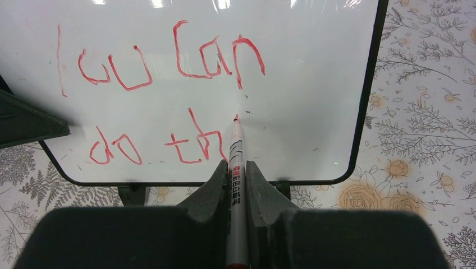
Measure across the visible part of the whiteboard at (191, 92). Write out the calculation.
True span ≈ 28.2 cm
Opposite edges: (13, 92), (361, 92)
Span in pixels = 361 − 13 = 348 px
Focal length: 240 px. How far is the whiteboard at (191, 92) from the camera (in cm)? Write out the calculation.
Distance = focal length × true span ÷ span in pixels = 240 × 28.2 ÷ 348 = 19.4 cm
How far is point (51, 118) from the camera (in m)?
0.20
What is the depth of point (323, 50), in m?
0.16
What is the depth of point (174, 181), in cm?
24.7
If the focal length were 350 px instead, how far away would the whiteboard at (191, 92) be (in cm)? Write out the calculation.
Distance = focal length × true span ÷ span in pixels = 350 × 28.2 ÷ 348 = 28.4 cm
